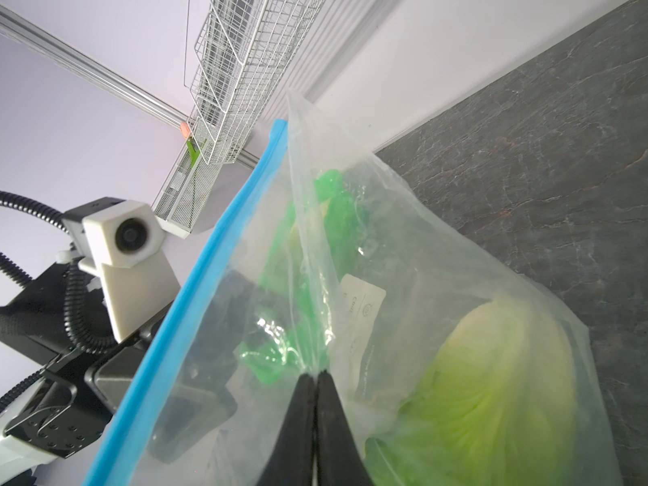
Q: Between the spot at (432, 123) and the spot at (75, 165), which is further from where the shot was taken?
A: The spot at (75, 165).
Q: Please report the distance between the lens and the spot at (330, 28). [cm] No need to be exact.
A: 44 cm.
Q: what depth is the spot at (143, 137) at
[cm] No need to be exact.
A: 74 cm.
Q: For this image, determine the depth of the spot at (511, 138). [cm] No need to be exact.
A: 34 cm.
